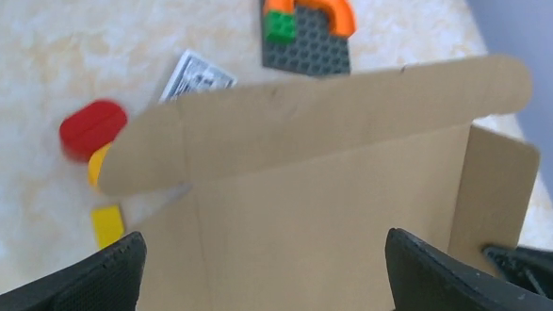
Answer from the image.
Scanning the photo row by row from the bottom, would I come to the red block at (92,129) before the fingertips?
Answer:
No
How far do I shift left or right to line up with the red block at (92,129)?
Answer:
Left: 16 cm
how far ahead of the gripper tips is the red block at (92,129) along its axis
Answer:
19 cm
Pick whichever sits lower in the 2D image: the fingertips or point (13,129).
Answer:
The fingertips
